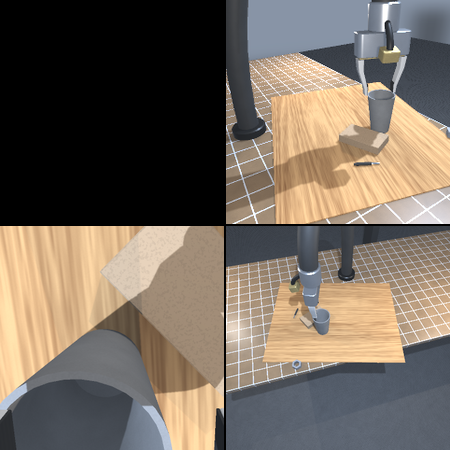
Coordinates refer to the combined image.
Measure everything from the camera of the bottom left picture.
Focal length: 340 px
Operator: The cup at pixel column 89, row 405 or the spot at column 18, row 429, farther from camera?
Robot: The cup at pixel column 89, row 405
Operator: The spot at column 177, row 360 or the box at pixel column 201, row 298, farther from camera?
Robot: The spot at column 177, row 360
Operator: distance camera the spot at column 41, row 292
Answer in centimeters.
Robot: About 21.8 centimeters
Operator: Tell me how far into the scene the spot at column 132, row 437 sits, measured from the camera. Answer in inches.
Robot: About 6.9 inches
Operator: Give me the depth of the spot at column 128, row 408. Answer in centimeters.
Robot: About 20.5 centimeters
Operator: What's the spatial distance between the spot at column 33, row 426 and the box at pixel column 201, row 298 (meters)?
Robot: About 0.113 meters
